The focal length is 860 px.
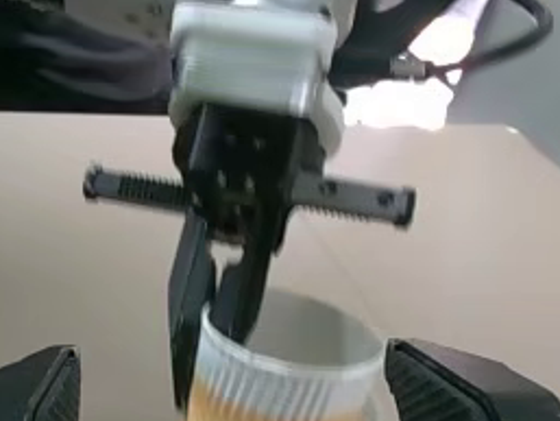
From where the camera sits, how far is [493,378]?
0.088m

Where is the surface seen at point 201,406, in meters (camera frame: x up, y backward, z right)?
(-0.068, -0.296, -0.027)

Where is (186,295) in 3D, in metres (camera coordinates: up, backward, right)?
(-0.031, -0.316, -0.035)

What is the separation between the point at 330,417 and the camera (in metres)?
0.294

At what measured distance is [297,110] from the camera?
0.269 meters

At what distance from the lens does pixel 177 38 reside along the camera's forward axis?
268mm

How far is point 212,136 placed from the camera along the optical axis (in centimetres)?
30.8

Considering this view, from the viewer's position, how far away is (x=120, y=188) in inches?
12.89

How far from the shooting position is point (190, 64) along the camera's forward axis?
10.55 inches

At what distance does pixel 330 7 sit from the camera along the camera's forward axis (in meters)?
0.334

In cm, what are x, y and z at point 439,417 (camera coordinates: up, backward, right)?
(-2.1, -9.1, 1.6)

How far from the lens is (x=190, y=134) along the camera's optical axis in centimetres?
31.3
